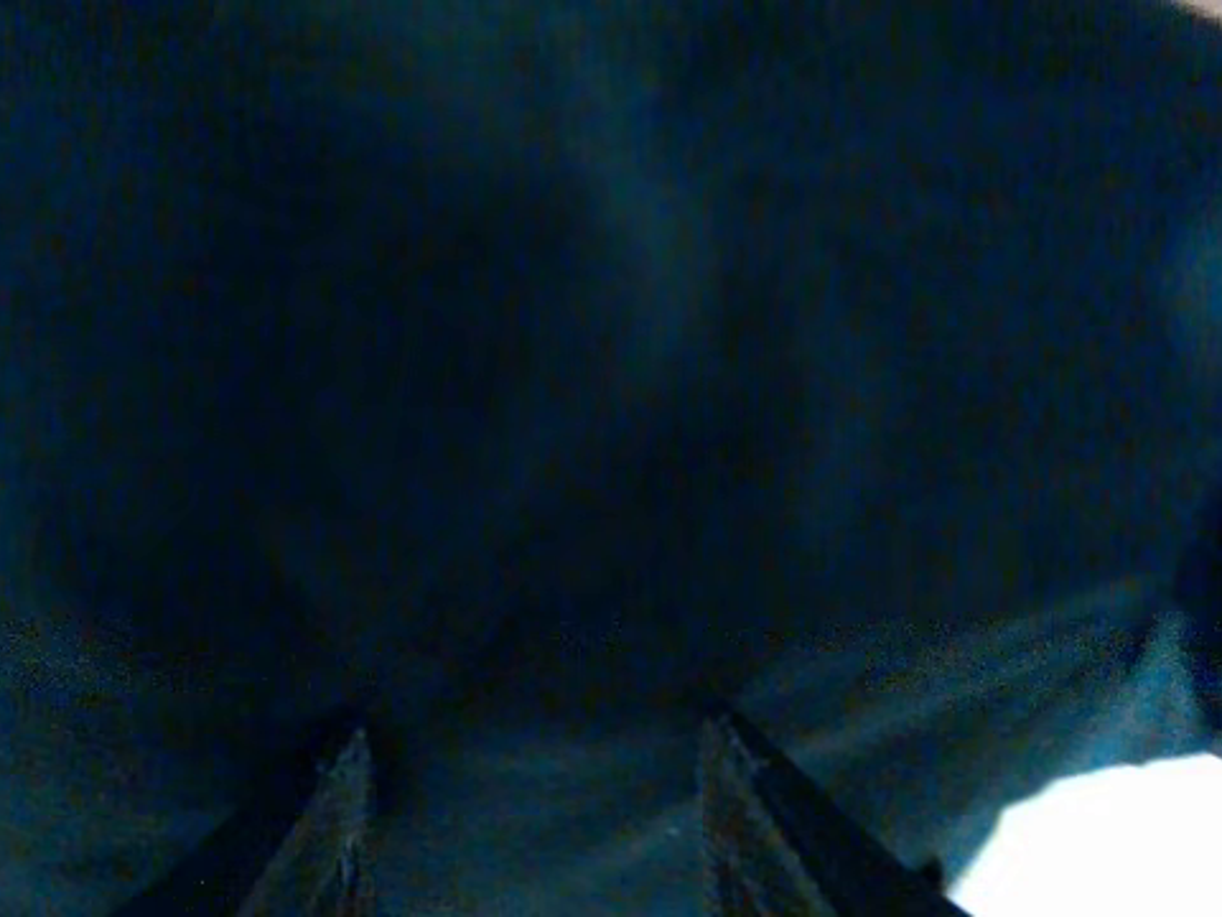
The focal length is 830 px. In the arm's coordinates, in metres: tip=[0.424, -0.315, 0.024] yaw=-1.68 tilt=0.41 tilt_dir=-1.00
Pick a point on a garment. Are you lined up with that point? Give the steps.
Garment: pixel (492, 373)
Going straight down, the gripper lands at: (496, 689)
Gap right in the image ≈ 0.000 m
Gap up in the image ≈ 0.042 m
Image right, in the arm's axes = (cos(yaw), sin(yaw)) = (cos(-1.68), sin(-1.68)) = (-0.109, -0.994)
Image up, in the arm's axes = (-sin(yaw), cos(yaw)) = (0.994, -0.109)
Move = gap right * image right + gap up * image up = 0.000 * (-0.109, -0.994) + 0.042 * (0.994, -0.109) = (0.042, -0.005) m
Goal = tip + move = (0.424, -0.315) + (0.042, -0.005) = (0.466, -0.320) m
Length of the move = sqrt(0.042^2 + (-0.005)^2) = 0.042 m
Lined up (within 0.02 m)? 0.042 >= 0.02, so no
